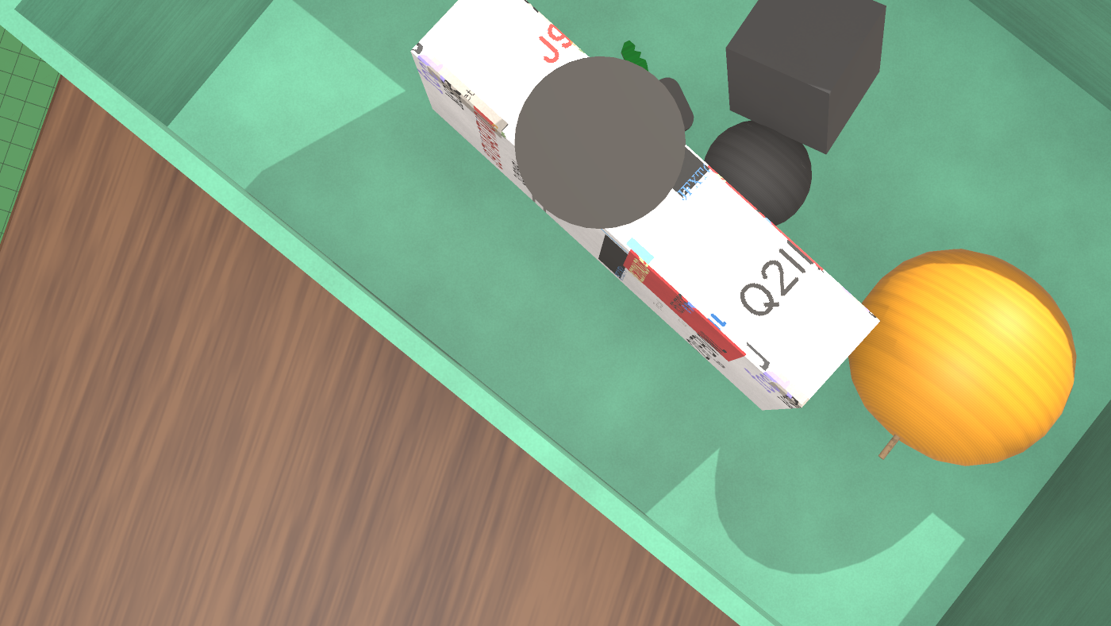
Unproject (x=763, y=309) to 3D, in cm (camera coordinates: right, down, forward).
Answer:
(7.1, -0.1, 48.6)

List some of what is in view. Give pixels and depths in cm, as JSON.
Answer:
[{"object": "cap", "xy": [600, 142], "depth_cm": 46.2}, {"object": "ball", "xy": [763, 168], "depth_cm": 54.1}]

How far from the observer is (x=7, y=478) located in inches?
22.70

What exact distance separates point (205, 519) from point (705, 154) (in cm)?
25.0

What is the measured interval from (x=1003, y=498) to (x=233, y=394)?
1.027 feet

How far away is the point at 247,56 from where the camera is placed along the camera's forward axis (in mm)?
587

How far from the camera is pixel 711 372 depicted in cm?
57.8

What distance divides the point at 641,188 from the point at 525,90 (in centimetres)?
6.0

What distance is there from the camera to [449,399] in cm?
57.9

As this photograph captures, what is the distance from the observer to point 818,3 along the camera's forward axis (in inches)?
20.48

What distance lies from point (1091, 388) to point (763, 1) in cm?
20.8

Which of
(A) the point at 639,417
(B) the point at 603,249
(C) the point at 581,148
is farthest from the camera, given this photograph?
(A) the point at 639,417

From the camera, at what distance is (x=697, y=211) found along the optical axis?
0.49 m

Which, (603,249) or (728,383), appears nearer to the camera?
(603,249)

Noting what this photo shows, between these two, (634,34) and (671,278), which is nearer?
(671,278)

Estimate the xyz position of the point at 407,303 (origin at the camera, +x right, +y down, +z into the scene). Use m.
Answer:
(-0.060, -0.004, 0.579)

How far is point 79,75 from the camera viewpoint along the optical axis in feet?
1.37

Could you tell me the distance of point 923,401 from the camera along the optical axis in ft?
1.66
